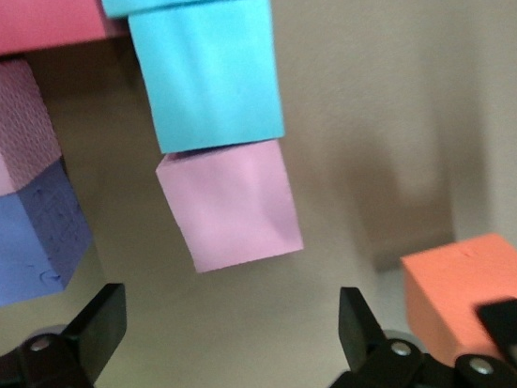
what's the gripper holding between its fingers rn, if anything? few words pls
Nothing, fingers are open
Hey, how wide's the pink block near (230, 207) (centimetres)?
5.9 centimetres
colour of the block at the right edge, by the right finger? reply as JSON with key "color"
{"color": "orange"}
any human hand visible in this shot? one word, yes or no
No
